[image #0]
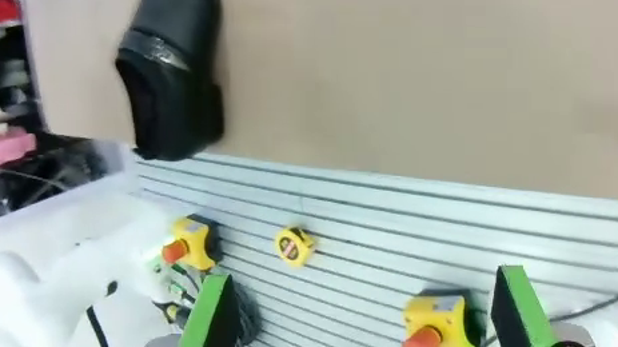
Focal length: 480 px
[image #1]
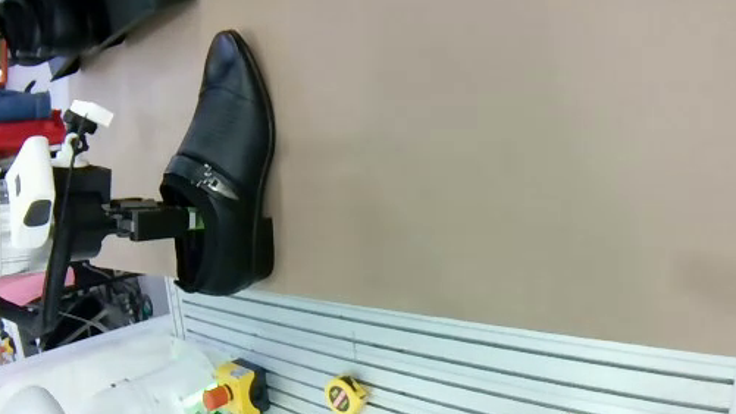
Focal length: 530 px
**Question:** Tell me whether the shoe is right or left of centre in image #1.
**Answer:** left

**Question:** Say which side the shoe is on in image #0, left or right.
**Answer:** left

